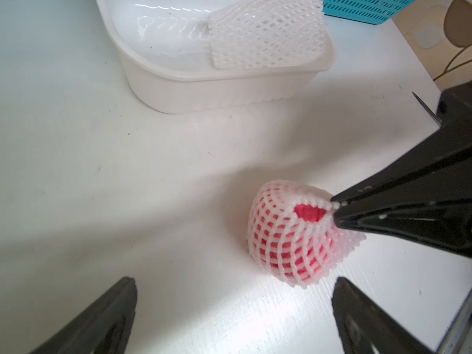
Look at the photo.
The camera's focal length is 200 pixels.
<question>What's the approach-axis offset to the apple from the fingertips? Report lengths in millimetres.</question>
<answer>That'd be 58 millimetres.</answer>
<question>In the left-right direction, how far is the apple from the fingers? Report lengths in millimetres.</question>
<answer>It comes to 55 millimetres right.</answer>
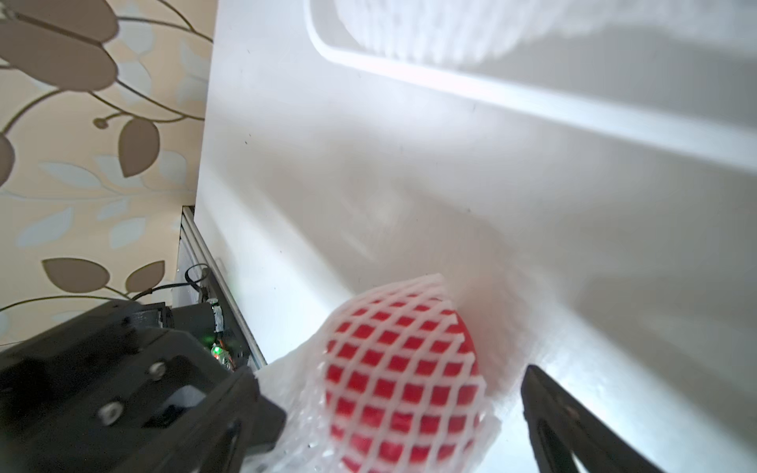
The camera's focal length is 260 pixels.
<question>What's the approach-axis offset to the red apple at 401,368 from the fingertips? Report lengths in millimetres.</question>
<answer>That'd be 13 millimetres.</answer>
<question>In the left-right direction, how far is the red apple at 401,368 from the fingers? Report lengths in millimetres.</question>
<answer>It comes to 7 millimetres right.</answer>
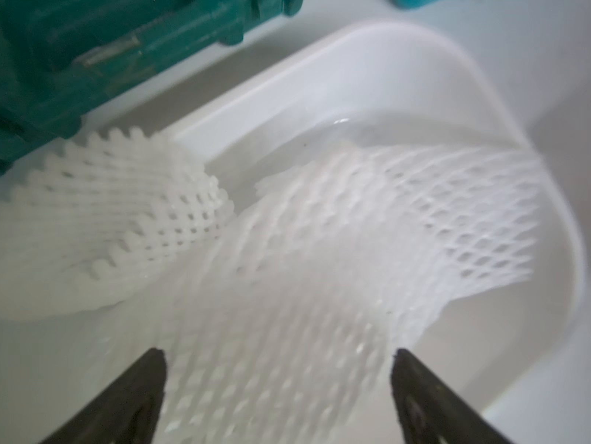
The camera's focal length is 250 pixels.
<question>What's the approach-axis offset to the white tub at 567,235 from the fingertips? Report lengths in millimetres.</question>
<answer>That'd be 33 millimetres.</answer>
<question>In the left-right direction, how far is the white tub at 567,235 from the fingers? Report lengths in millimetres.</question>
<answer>It comes to 128 millimetres right.</answer>
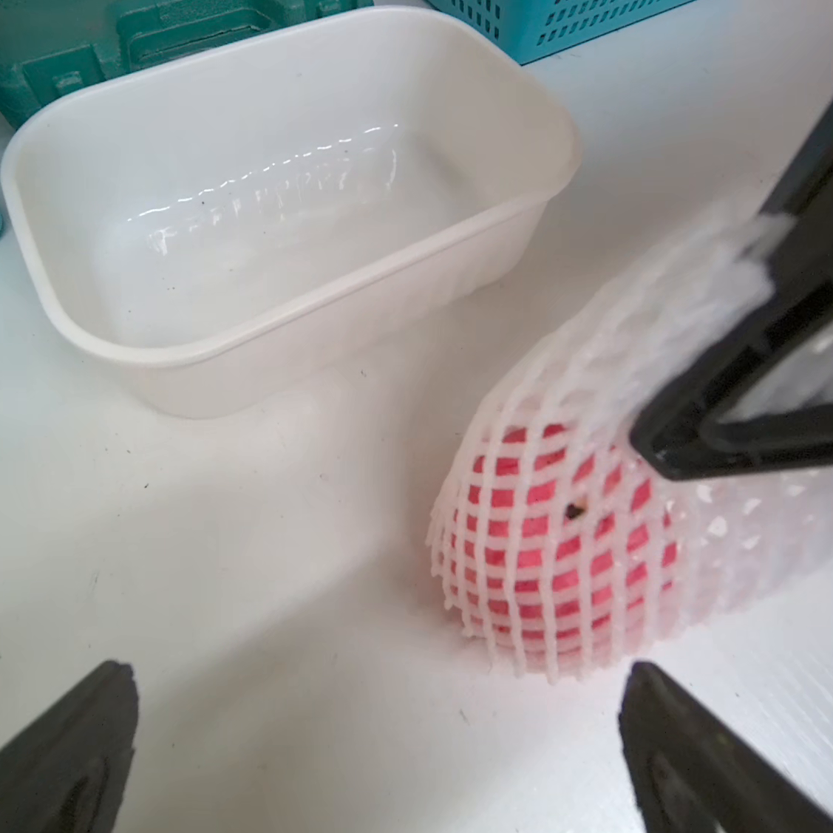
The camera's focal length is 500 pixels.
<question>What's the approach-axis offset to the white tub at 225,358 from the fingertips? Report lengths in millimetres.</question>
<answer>That'd be 111 millimetres.</answer>
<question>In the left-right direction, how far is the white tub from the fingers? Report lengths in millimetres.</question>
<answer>It comes to 58 millimetres left.</answer>
